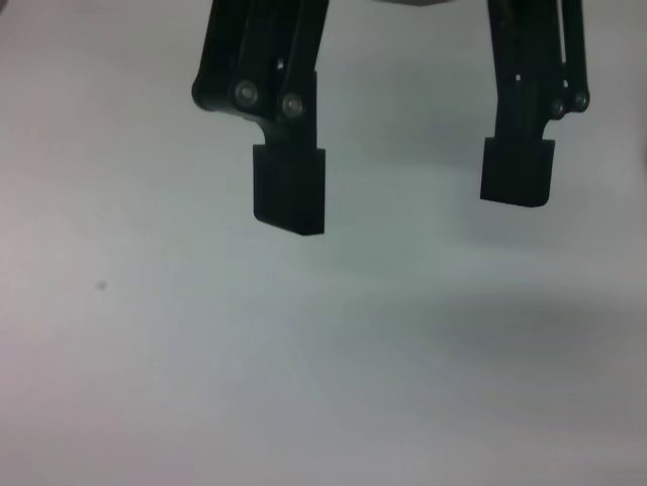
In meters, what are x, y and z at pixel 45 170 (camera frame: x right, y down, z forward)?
(-0.124, -0.033, 0.270)

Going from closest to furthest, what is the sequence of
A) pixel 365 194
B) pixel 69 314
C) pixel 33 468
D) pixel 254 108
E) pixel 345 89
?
pixel 254 108 < pixel 33 468 < pixel 69 314 < pixel 365 194 < pixel 345 89

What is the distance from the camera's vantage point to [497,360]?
0.227 metres

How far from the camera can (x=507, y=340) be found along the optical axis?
0.764ft

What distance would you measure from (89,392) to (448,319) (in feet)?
0.431

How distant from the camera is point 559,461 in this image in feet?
0.672

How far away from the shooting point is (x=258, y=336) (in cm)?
22.6

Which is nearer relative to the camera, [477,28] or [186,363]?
[186,363]

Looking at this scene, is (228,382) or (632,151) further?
(632,151)

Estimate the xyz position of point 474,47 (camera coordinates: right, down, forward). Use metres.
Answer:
(0.084, -0.116, 0.357)

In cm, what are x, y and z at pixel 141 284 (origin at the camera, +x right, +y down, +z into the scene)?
(-7.3, 1.4, 23.6)

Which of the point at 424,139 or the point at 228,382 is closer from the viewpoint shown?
the point at 228,382

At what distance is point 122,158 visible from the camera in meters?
0.279

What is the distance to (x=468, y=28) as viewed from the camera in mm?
368

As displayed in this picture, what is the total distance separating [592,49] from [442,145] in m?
0.135

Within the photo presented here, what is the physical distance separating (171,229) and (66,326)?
0.186 feet

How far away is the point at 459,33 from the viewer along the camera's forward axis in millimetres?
364

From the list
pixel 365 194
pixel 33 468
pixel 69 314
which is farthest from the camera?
pixel 365 194

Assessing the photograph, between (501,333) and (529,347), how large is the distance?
1.1 centimetres

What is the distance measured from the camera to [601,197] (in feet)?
0.935

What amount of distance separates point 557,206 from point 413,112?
8.6 cm

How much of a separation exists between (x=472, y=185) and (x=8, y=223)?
0.200 m

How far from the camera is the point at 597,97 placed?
33.4 cm
